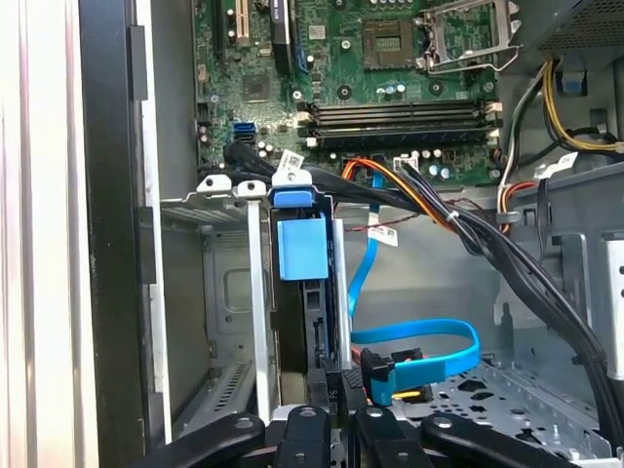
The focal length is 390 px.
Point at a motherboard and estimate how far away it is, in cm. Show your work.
Location: (326, 80)
Opposite edges: (196, 93), (496, 93)
Span in pixels = 496 - 196 = 300 px
Actual span: about 24.5 cm
Depth = focal length * actual span / span in pixels = 390 * 24.5 / 300 = 31.9 cm
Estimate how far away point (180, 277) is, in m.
0.268
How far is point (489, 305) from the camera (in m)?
0.331
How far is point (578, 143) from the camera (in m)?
0.278
